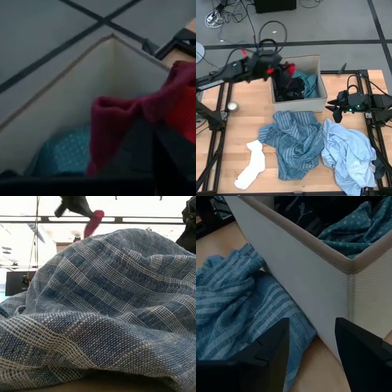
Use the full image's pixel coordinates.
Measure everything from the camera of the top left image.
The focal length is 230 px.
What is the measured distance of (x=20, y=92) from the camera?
153.0 cm

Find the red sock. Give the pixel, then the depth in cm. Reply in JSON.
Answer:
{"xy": [178, 111], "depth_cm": 9.4}

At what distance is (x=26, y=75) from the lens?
1.619m

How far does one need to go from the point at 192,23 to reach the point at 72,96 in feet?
1.830

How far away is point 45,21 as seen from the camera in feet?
6.502

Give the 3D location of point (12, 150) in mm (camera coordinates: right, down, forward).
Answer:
(-97, 61, 291)

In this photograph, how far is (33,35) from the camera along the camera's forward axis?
1879mm

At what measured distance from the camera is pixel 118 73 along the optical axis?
0.380 m

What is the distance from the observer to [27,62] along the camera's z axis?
1.699m

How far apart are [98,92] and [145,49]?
1.021ft

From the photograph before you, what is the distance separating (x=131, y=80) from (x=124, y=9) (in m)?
1.898

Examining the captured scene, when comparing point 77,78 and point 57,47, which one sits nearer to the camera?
point 77,78

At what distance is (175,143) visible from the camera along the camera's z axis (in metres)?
0.076

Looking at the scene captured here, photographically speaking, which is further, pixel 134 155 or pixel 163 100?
pixel 163 100

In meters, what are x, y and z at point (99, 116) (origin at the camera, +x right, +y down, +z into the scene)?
(0.001, 0.008, 0.103)

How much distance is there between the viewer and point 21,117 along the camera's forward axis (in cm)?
28.0

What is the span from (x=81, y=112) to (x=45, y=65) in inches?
53.73

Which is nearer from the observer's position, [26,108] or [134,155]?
[134,155]
